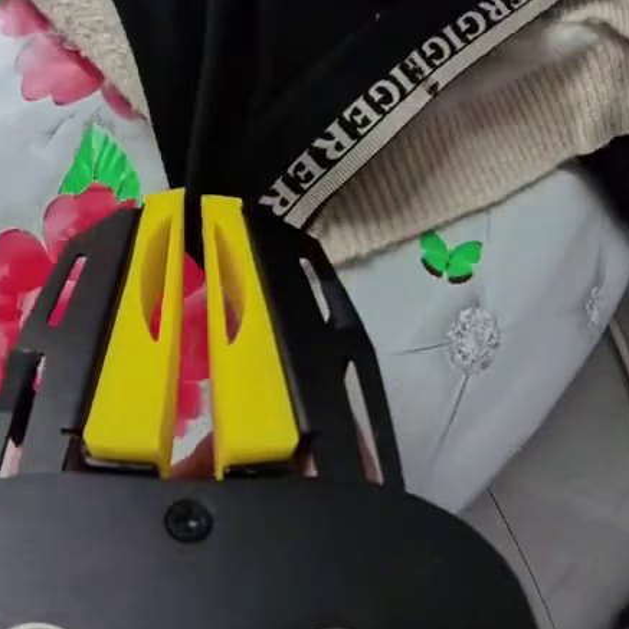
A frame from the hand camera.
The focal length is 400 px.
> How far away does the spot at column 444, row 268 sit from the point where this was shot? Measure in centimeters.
21.2 centimeters
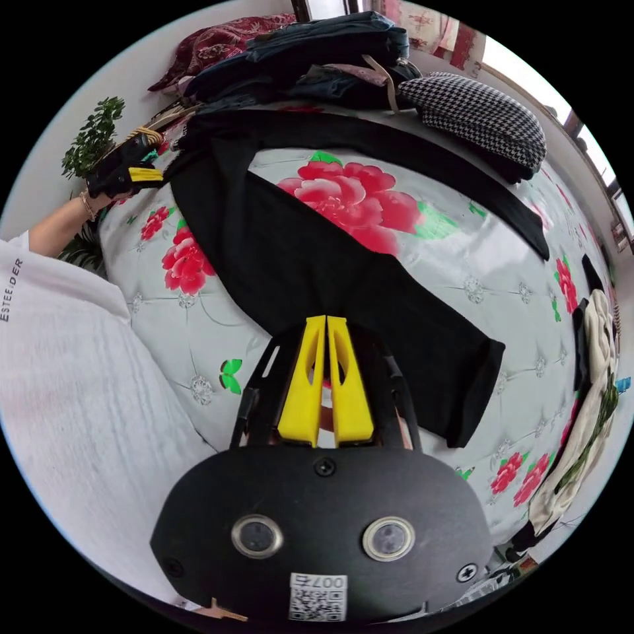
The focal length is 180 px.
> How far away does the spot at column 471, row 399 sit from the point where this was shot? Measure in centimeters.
14.4 centimeters
